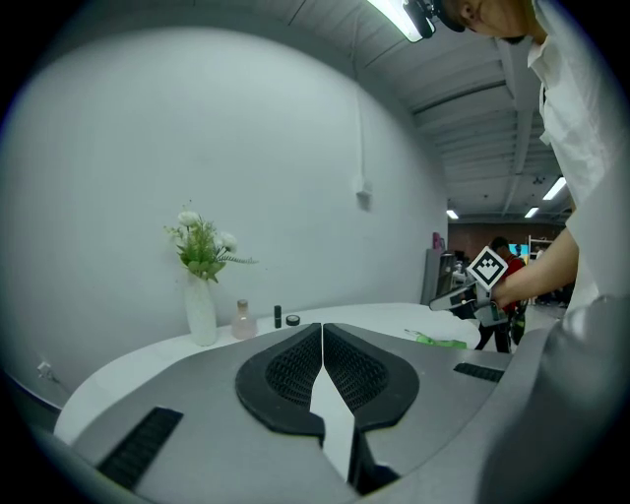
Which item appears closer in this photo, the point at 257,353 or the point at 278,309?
the point at 257,353

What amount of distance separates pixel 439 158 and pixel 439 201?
79.1 cm

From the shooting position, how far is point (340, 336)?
8.5 centimetres

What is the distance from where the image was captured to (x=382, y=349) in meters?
0.07

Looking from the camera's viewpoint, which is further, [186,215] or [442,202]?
[442,202]

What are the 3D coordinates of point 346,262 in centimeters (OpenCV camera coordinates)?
(13.4, 4.9, 70.9)

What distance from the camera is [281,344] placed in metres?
0.08

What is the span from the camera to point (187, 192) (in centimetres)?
35.4

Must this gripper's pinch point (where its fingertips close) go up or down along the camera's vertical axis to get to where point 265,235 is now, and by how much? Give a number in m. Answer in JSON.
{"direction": "up", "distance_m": 0.111}

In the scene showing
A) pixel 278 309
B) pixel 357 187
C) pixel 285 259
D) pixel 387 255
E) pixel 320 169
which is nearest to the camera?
pixel 278 309

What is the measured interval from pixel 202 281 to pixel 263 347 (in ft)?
1.11

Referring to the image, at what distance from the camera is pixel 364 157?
741mm

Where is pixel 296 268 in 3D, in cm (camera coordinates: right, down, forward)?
(-8.4, 6.2, 57.5)

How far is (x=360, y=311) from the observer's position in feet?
1.99

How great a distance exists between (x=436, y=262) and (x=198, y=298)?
65.89 inches

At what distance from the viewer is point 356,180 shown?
0.71 metres

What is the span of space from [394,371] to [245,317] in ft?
1.43

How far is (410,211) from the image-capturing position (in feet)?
3.46

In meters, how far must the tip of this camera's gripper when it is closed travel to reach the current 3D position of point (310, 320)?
0.45

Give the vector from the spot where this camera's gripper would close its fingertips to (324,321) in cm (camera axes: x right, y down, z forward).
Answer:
(1.4, 20.0, 40.6)

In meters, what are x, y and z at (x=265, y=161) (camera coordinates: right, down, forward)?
(-0.192, -0.328, 0.475)

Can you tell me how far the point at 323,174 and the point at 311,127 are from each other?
0.23 meters

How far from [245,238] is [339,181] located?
0.48 meters

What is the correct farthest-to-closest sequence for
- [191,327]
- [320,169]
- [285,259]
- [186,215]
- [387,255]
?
1. [387,255]
2. [320,169]
3. [285,259]
4. [191,327]
5. [186,215]

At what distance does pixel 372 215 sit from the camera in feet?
2.61

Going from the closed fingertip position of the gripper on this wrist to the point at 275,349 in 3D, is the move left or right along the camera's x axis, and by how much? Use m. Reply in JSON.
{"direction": "left", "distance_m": 0.031}
